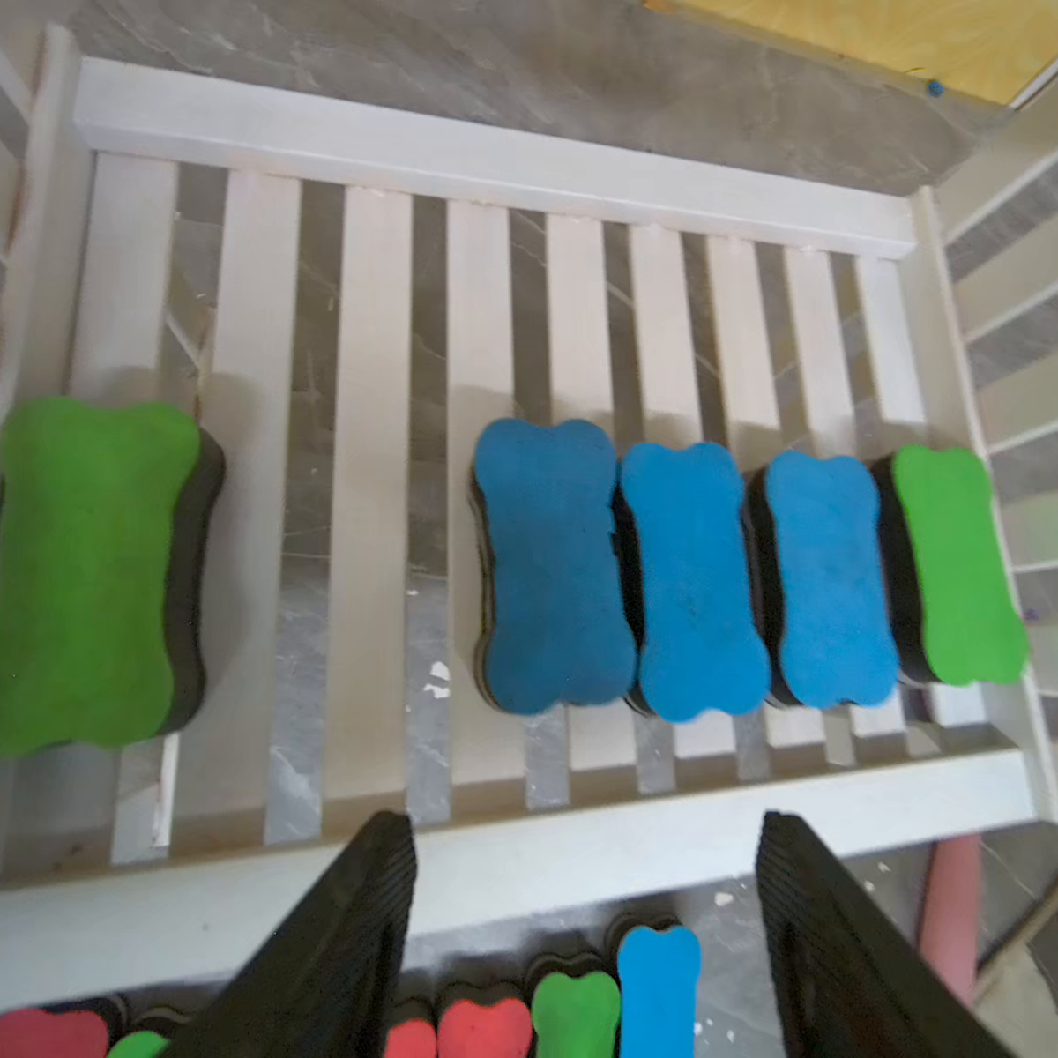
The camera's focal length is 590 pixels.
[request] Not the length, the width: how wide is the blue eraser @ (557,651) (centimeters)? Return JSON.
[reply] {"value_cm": 3.5}
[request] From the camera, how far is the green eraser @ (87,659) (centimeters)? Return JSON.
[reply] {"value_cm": 12.0}
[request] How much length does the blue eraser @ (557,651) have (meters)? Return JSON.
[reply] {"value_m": 0.067}
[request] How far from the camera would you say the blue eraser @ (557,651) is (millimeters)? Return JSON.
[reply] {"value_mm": 147}
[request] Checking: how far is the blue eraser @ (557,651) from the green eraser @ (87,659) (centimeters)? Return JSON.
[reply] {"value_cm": 9.9}
